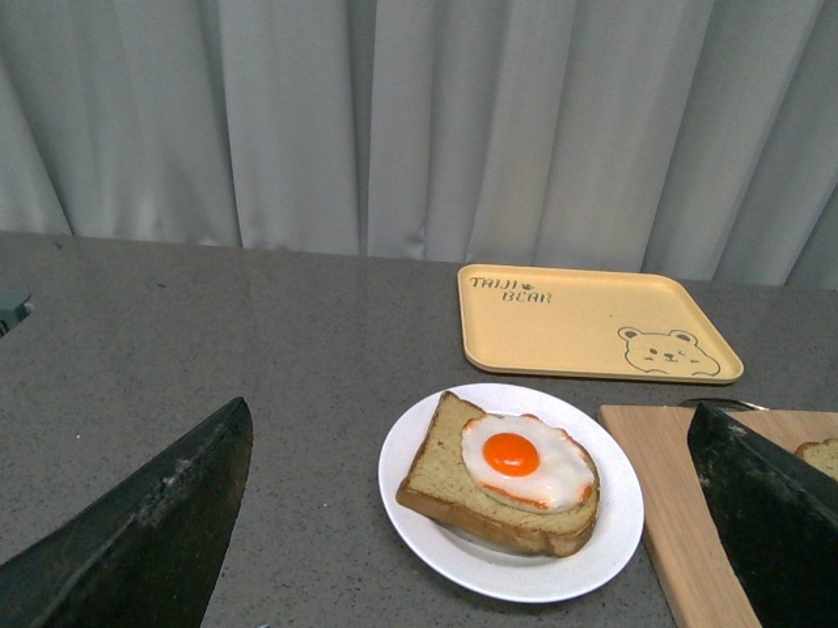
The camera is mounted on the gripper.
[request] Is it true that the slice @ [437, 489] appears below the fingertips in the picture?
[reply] Yes.
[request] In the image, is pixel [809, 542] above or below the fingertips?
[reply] Below.
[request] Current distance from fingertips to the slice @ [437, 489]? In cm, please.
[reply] 27.1cm.
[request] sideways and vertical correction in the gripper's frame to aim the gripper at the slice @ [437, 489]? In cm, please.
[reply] 0.4cm right and 21.0cm down.
